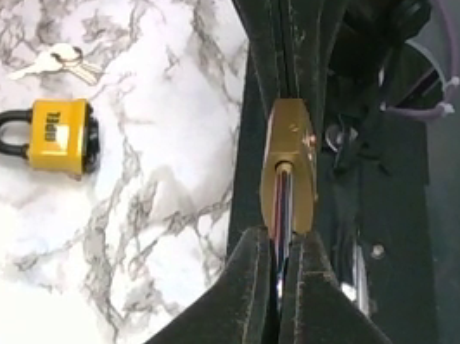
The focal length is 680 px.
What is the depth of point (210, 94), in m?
0.534
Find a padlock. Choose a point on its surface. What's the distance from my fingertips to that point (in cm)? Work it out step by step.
Where the fingertips would meet: pixel (285, 247), depth ~ 14.9 cm
Padlock: pixel (61, 144), depth ~ 43.6 cm
Forward = object depth - fingertip depth = 43.6 - 14.9 = 28.7 cm
Right of the fingertips ~ -15.7 cm
Down from the fingertips ~ -3.0 cm
Distance = sqrt(forward**2 + right**2 + down**2) = sqrt(28.7**2 + (-15.7)**2 + (-3.0)**2) = 32.9 cm
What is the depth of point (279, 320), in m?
0.098
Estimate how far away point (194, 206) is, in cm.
47.6
